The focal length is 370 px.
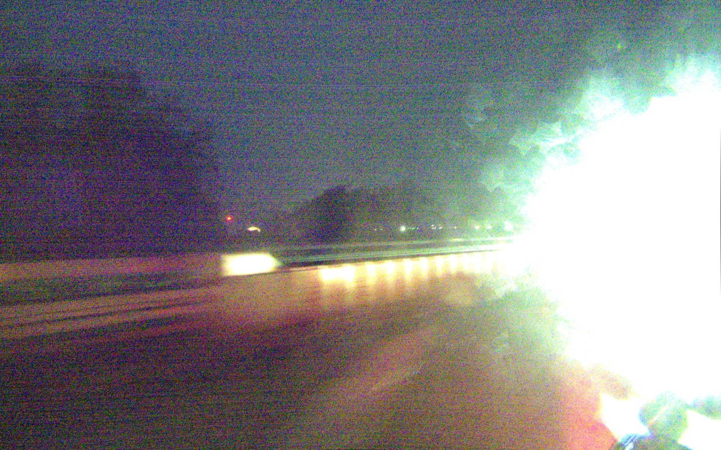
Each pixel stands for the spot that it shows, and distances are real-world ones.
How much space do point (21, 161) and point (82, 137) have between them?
39.1 ft

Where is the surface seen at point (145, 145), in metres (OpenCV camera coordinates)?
(-16.67, -5.77, 29.60)

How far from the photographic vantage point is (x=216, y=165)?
53.3m

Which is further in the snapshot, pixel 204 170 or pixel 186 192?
pixel 186 192

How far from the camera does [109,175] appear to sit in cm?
3136

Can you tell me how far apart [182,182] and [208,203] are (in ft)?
13.3

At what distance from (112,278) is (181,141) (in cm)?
4032

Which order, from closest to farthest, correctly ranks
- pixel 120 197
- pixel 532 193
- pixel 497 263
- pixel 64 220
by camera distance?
pixel 497 263
pixel 532 193
pixel 64 220
pixel 120 197

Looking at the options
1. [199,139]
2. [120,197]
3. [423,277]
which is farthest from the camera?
[199,139]

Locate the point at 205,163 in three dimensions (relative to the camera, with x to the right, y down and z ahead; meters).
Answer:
(-21.96, -8.09, 54.62)

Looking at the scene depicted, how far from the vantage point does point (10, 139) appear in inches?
847

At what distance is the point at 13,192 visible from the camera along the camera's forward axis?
19535 mm

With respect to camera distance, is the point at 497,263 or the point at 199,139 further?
the point at 199,139

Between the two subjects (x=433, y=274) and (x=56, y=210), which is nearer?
(x=433, y=274)

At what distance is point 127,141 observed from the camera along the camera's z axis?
29.3 m

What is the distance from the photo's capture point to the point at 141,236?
25.9 m

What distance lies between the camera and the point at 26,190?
2232cm

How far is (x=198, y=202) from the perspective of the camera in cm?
4799

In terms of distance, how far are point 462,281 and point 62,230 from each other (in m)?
24.0

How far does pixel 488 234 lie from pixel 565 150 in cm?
1076

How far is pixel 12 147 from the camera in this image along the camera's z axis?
20.6 metres

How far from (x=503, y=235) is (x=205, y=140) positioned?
37.7m

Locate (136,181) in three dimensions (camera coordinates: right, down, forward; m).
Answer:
(-19.89, -3.41, 33.89)
